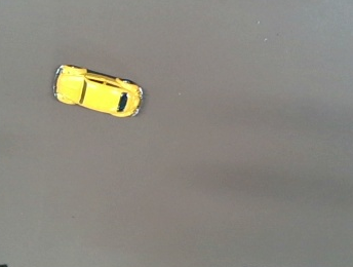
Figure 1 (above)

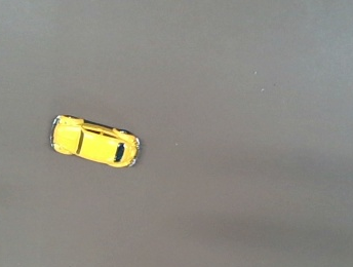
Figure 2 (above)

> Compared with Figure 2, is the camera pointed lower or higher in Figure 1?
Lower
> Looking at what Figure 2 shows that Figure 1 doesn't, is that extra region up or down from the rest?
Up
